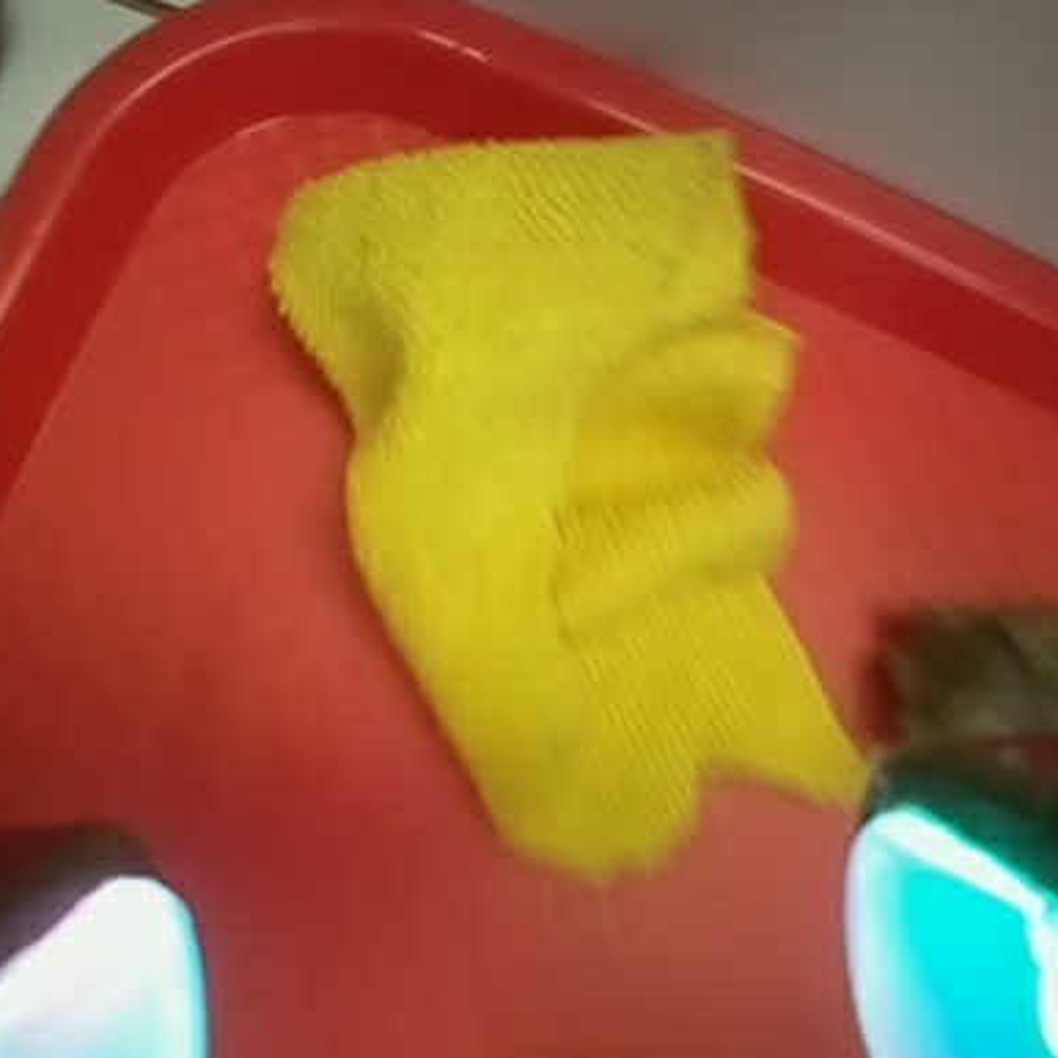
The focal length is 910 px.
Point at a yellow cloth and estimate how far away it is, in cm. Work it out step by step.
Position in the image: (567, 479)
Endpoints: (480, 144), (690, 827)
Size in pixels = √((690 − 480)² + (827 − 144)²) = 715 px
True size ≈ 11.2 cm
Distance from the camera = focal length × true size ÷ size in pixels = 910 × 11.2 ÷ 715 = 14.3 cm
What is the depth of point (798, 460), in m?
0.163
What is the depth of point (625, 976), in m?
0.149
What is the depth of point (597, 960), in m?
0.148
